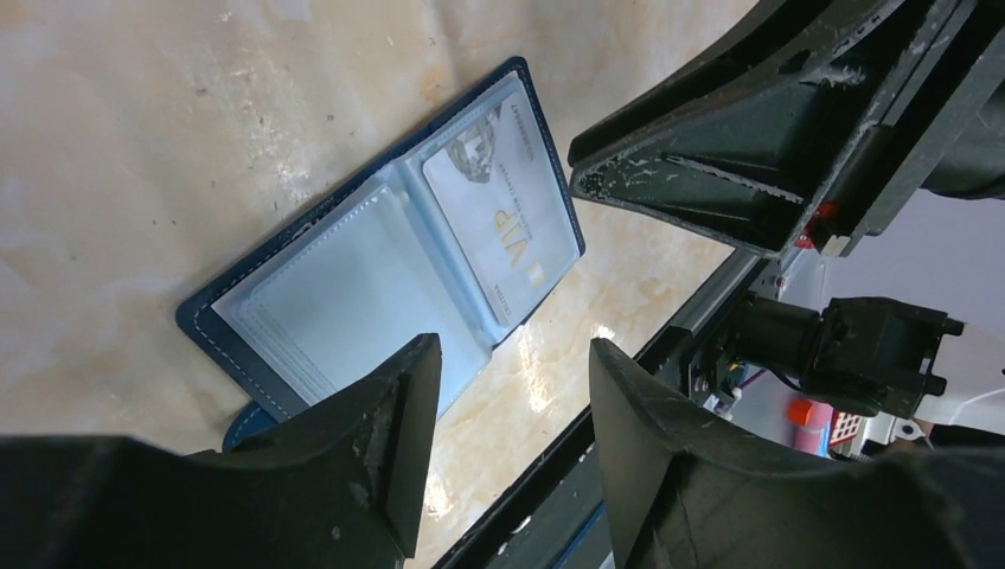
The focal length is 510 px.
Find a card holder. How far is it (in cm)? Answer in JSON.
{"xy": [434, 249], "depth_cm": 18.9}
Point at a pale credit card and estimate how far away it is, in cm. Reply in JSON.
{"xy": [490, 174], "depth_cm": 20.0}
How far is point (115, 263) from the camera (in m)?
0.13
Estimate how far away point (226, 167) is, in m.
0.14
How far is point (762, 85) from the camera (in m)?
0.15
